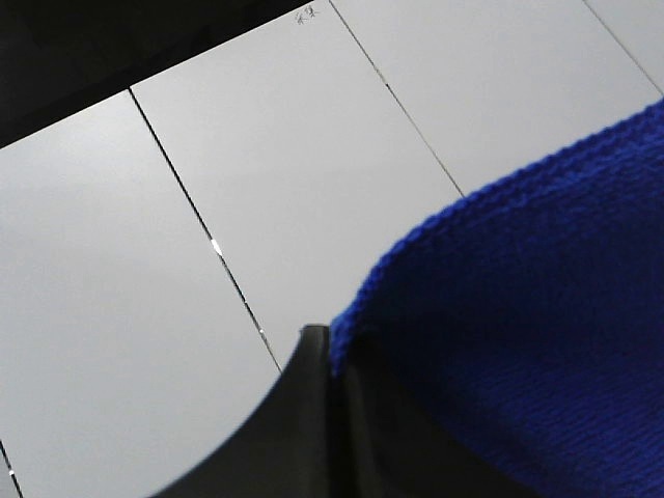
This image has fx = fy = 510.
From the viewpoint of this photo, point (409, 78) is 83 centimeters away.
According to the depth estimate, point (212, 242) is 75 centimeters from the camera.
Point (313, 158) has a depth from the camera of 79 centimeters.
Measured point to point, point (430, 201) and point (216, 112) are 36 centimeters apart.
